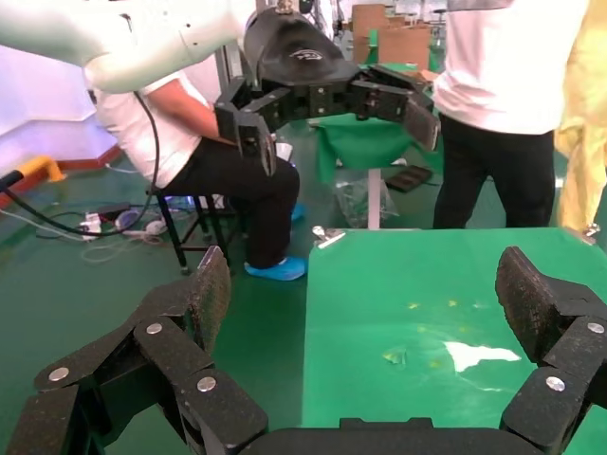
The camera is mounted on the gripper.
**The spot at (514, 138) vs the spot at (261, 361), which is nearer the lens? Answer in a sentence.**
That's the spot at (514, 138).

**Looking at this photo, what's the depth of the spot at (305, 160) in meters? A rough figure will do. Tell me briefly.**
Roughly 3.0 m from the viewpoint.

